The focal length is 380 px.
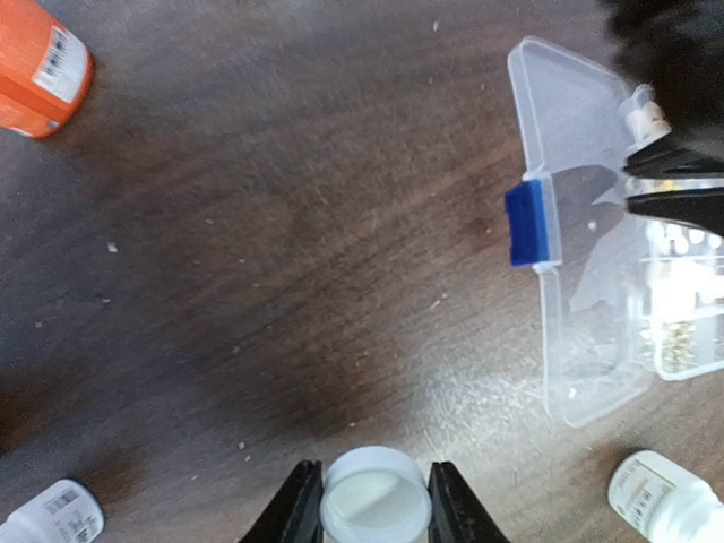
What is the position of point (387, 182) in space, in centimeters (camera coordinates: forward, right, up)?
(13.3, 0.6, 3.6)

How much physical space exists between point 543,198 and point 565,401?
0.086 meters

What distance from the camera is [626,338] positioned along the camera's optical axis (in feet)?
0.452

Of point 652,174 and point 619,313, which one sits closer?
point 652,174

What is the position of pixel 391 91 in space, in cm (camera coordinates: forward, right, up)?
(13.3, 0.8, 7.3)

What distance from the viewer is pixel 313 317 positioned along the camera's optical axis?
0.435ft

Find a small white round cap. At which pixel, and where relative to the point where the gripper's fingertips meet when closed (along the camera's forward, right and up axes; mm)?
[377,503], offset (-11, 0, -1)

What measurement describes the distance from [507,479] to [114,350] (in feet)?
0.556

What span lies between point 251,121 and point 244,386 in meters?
0.099

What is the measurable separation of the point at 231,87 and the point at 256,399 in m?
0.121

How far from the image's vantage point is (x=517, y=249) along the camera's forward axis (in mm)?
115

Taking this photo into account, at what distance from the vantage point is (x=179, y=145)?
130mm

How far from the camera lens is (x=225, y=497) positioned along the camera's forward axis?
0.132 metres

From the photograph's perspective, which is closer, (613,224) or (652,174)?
(652,174)

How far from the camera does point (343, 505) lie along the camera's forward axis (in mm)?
82

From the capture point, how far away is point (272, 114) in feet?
0.430

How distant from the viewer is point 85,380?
129 mm
